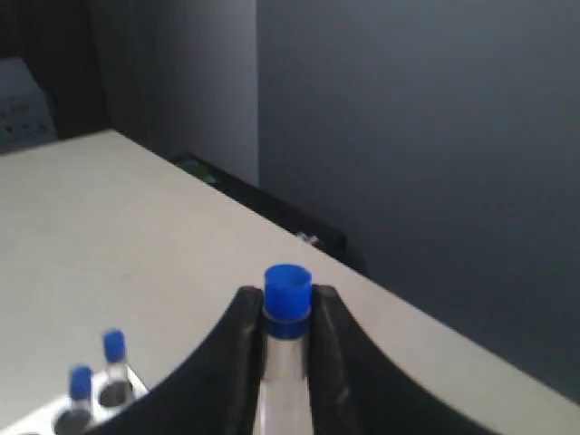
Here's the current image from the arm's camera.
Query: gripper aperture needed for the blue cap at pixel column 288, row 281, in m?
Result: 0.011 metres or so.
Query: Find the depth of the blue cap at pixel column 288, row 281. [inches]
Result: Roughly 4.3 inches from the viewpoint.
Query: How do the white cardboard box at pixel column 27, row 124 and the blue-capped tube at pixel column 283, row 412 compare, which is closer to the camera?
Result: The blue-capped tube, by the look of it.
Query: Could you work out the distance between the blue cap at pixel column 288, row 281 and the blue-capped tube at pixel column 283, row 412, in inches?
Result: About 1.4 inches, straight-line.
